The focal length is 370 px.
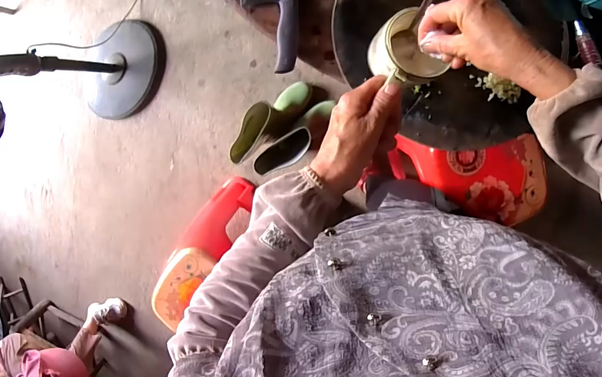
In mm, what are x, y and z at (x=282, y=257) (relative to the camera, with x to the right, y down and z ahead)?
(-18, 65, 347)

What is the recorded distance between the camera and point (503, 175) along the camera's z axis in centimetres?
77.7

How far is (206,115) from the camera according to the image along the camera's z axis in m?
1.289

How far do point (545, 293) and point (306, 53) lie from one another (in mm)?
488

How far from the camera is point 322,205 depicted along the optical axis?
34.9 centimetres

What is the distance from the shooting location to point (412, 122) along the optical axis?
510 mm

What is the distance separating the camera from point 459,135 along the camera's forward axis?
506 millimetres

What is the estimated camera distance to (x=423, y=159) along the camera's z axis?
33.81 inches

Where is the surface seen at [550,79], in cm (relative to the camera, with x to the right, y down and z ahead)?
(20.0, -10.1, 24.6)

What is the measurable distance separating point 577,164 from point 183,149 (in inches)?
49.37

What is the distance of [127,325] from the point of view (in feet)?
4.744

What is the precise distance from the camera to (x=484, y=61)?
0.923 ft

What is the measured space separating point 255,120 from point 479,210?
2.092ft

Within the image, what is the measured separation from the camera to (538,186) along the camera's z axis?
762mm

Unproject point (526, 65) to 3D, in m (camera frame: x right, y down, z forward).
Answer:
(0.181, -0.112, 0.255)
